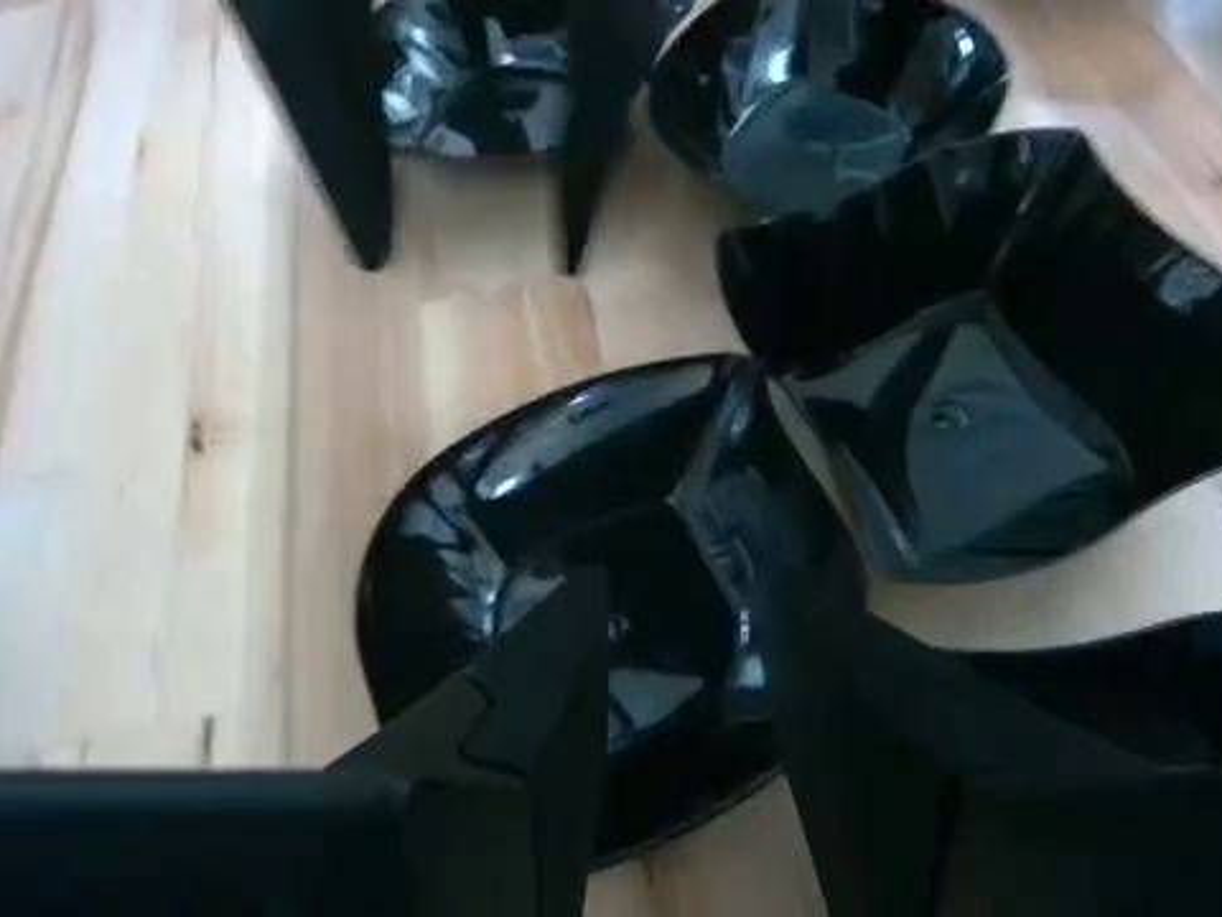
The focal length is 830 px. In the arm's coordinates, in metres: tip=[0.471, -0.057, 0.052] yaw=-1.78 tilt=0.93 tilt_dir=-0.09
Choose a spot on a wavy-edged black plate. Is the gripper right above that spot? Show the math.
Wavy-edged black plate: pixel (775, 149)
Going straight down, the gripper lands at: (708, 692)
Offset right in the image ≈ 0.025 m
Offset up in the image ≈ 0.135 m
Image right, in the arm's axes = (cos(yaw), sin(yaw)) = (cos(-1.78), sin(-1.78)) = (-0.208, -0.978)
Image up, in the arm's axes = (-sin(yaw), cos(yaw)) = (0.978, -0.208)
Move = offset right × image right + offset up × image up = 0.025 × (-0.208, -0.978) + 0.135 × (0.978, -0.208) = (0.127, -0.053) m
New position = tip + move = (0.471, -0.057) + (0.127, -0.053) = (0.598, -0.110) m
Length of the move = √(0.127² + (-0.053)²) = 0.138 m
Lined up (within 0.02 m)? 0.138 ≥ 0.02, so no
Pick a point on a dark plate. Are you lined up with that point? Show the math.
Dark plate: pixel (1034, 368)
Going straight down, the gripper lands at: (708, 692)
Offset right in the image ≈ 0.075 m
Offset up in the image ≈ 0.071 m
Image right, in the arm's axes = (cos(yaw), sin(yaw)) = (cos(-1.78), sin(-1.78)) = (-0.208, -0.978)
Image up, in the arm's axes = (-sin(yaw), cos(yaw)) = (0.978, -0.208)
Move = offset right × image right + offset up × image up = 0.075 × (-0.208, -0.978) + 0.071 × (0.978, -0.208) = (0.054, -0.088) m
New position = tip + move = (0.471, -0.057) + (0.054, -0.088) = (0.525, -0.145) m
Length of the move = √(0.054² + (-0.088)²) = 0.103 m
Lined up (within 0.02 m)? 0.103 ≥ 0.02, so no
